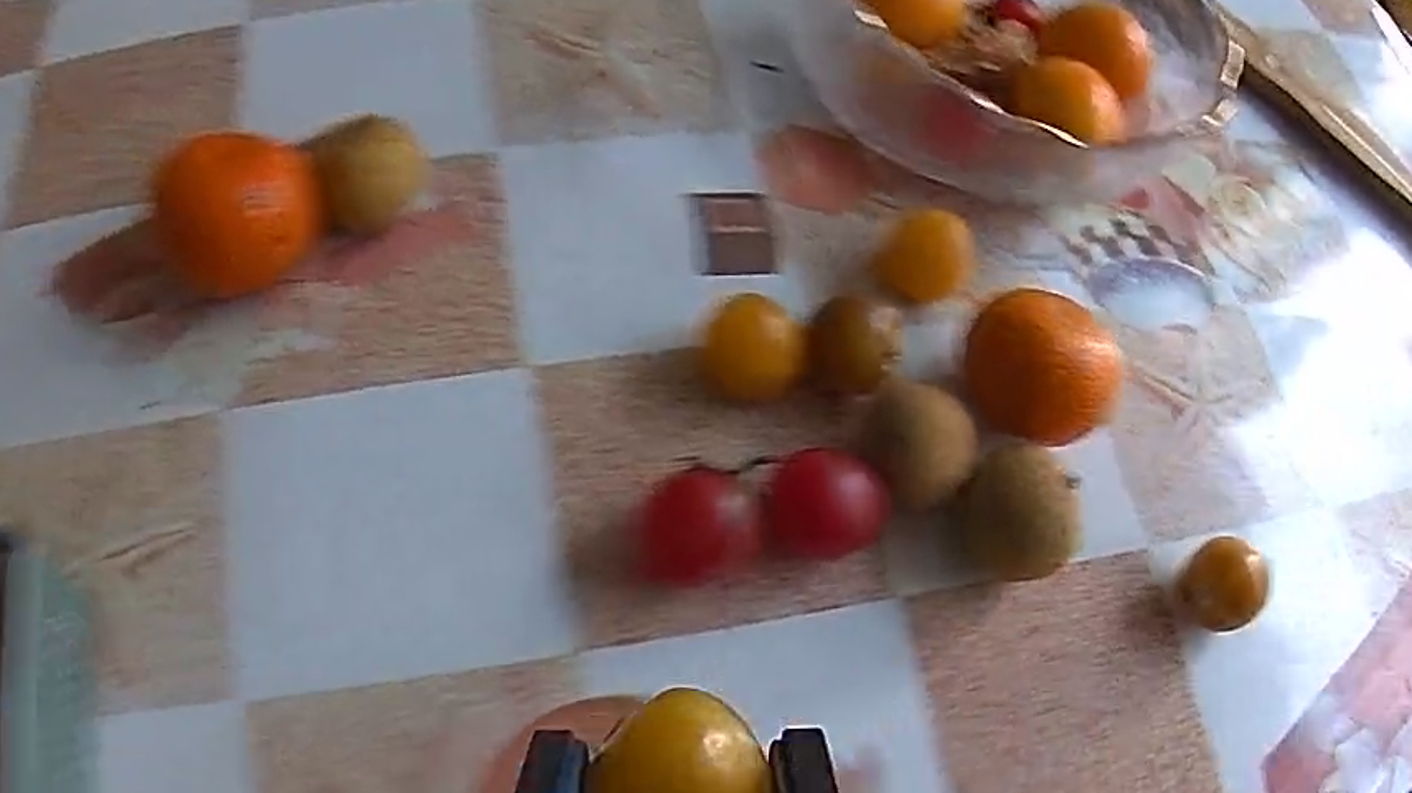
In this photo, which way must the small round yellow tomato seen at column 683, row 774 travel vertically to reach the red tomato seen at column 820, row 506: up or down?
[A] down
[B] up
-> B
Is the red tomato seen at column 820, row 506 narrower than a width of 1 cm?
[A] No
[B] Yes
-> A
Does moving the red tomato seen at column 820, row 506 to where the small round yellow tomato seen at column 683, row 774 is mean moving it farther from the camera or closer to the camera?
[A] closer
[B] farther
-> A
